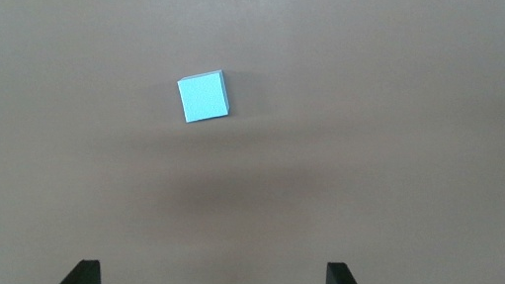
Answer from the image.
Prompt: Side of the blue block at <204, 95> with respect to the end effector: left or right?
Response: I'm going with left.

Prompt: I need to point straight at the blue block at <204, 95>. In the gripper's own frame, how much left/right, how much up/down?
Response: You'd move 1.6 in left and 2.8 in up.

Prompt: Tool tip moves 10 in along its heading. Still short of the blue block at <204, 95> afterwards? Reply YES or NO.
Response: YES

